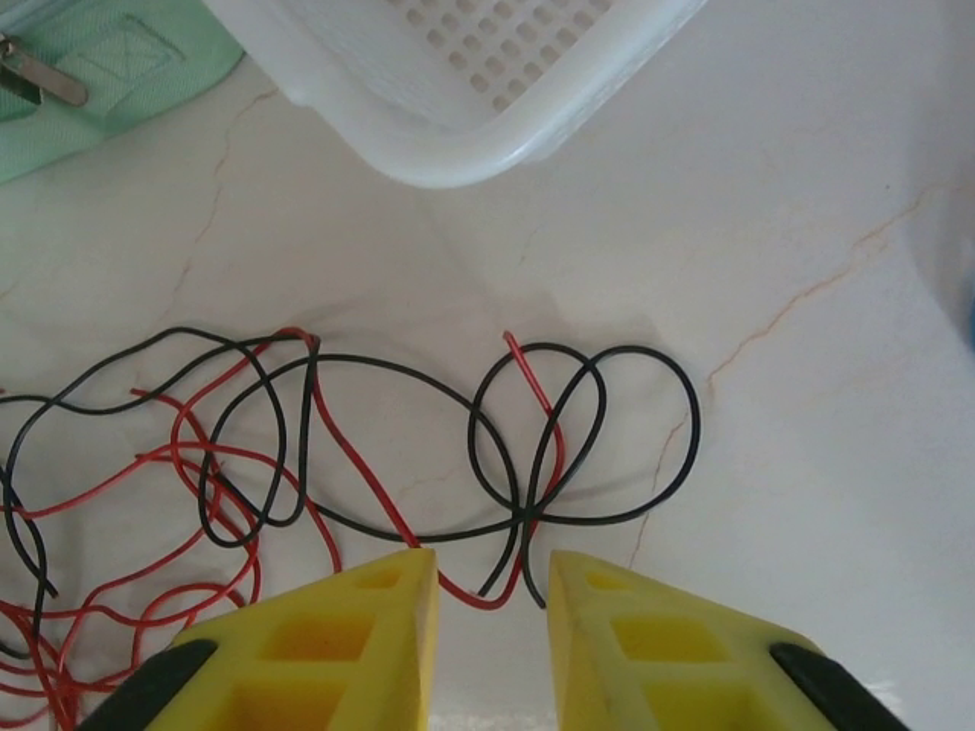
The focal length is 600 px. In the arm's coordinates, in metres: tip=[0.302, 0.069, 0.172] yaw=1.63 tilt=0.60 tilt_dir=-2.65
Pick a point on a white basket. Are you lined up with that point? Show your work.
White basket: pixel (448, 92)
Spot straight below the gripper: (598, 474)
Offset right in the picture ≈ -0.060 m
Offset up in the picture ≈ 0.163 m
Picture right, in the arm's axes = (cos(yaw), sin(yaw)) = (cos(1.63), sin(1.63)) = (-0.059, 0.998)
Picture up, in the arm's axes = (-sin(yaw), cos(yaw)) = (-0.998, -0.059)
Move = offset right · picture right + offset up · picture up = -0.060 · (-0.059, 0.998) + 0.163 · (-0.998, -0.059) = (-0.159, -0.069) m
Target = tip + move = (0.302, 0.069) + (-0.159, -0.069) = (0.143, 0.000) m
Distance to move = √((-0.159)² + (-0.069)²) = 0.173 m
Lined up (within 0.02 m)? 0.173 ≥ 0.02, so no
